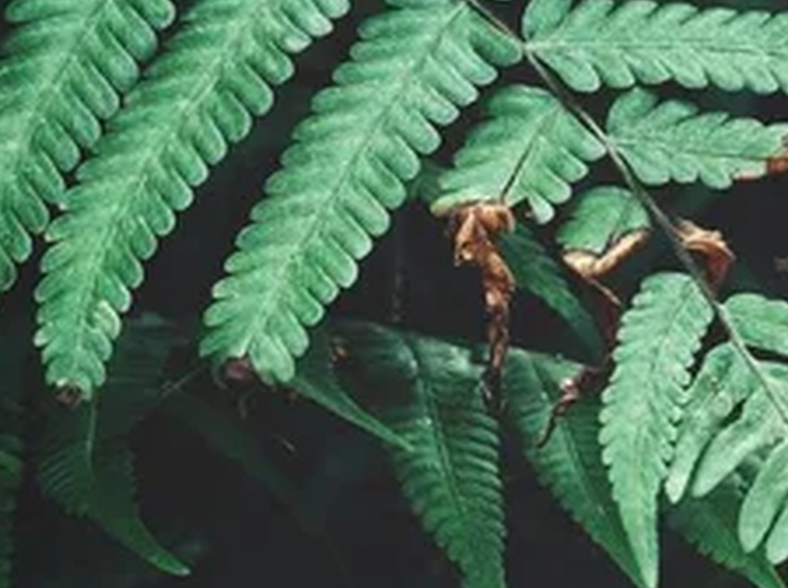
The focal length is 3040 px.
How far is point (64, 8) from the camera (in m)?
0.43
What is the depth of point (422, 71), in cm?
43.1
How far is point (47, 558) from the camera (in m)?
0.52
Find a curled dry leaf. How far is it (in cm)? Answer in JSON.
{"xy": [492, 274], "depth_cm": 43.4}
